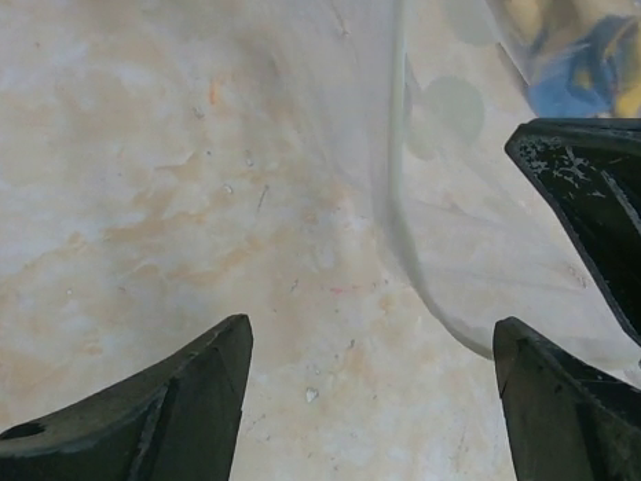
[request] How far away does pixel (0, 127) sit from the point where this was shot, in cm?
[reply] 26.2 cm
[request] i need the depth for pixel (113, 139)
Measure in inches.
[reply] 11.4 in
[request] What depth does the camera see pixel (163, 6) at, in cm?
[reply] 32.6 cm
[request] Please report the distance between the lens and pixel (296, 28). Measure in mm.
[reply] 381 mm
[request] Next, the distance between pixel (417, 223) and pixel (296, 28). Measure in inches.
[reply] 6.4 in
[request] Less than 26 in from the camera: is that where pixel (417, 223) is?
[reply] yes
